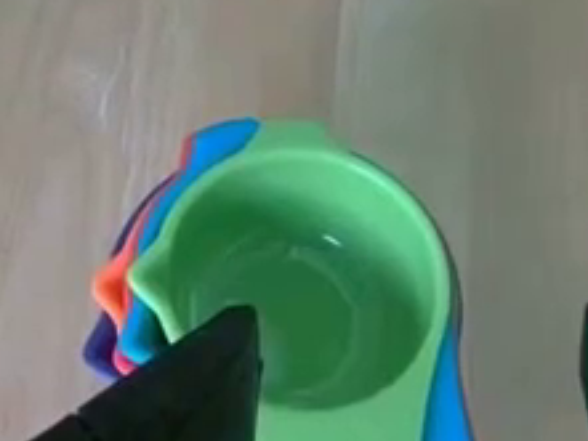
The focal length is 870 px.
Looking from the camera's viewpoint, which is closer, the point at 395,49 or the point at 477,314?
the point at 477,314

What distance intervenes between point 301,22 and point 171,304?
148 millimetres

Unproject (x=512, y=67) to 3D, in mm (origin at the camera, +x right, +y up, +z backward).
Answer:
(78, 54, -301)

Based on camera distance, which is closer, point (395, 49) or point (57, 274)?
point (57, 274)

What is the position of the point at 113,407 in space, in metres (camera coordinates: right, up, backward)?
(-0.016, -0.016, -0.077)

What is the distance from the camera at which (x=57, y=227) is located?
0.872 ft

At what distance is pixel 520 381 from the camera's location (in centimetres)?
25.2

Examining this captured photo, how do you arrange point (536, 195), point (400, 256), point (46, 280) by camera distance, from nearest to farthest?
point (400, 256) < point (46, 280) < point (536, 195)

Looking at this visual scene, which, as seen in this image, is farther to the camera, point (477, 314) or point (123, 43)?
point (123, 43)

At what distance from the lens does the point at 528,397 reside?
250 mm

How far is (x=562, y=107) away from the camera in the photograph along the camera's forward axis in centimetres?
29.5

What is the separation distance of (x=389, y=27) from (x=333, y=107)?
40mm

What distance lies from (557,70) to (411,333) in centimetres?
15.1

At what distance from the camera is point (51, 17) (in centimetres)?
29.9

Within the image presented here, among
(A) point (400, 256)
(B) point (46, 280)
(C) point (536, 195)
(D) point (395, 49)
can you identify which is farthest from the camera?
(D) point (395, 49)

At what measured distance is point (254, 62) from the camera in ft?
0.97

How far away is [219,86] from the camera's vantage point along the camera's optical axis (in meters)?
0.29

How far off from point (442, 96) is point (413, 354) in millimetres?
132

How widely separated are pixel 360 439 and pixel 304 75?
15.5 centimetres

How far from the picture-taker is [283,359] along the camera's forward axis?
19.5cm

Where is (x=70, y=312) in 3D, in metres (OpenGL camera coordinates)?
(-0.064, -0.026, -0.254)

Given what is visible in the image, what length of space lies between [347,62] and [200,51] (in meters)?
0.05

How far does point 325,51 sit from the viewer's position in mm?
299
